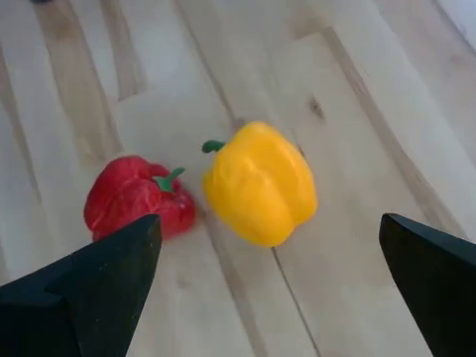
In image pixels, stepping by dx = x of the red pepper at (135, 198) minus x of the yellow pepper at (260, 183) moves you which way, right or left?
Left
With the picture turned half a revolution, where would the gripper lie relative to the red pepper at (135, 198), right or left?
Left
